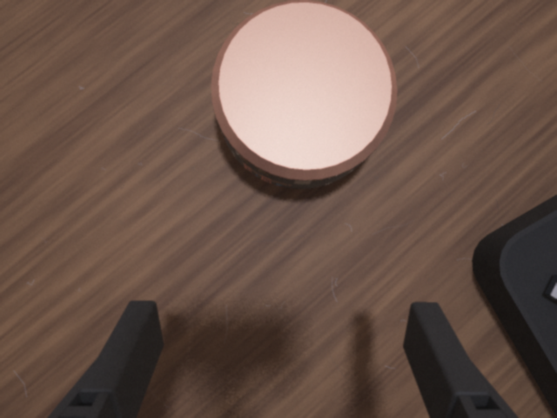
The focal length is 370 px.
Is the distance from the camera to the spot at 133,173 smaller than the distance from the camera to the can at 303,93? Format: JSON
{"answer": false}
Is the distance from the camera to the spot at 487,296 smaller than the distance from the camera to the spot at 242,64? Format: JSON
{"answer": false}
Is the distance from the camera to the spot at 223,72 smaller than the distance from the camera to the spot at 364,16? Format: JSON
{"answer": true}
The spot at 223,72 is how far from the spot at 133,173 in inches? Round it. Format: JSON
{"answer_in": 3}
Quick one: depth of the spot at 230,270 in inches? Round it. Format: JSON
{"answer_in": 8}
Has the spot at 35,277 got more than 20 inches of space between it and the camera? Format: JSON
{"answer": false}
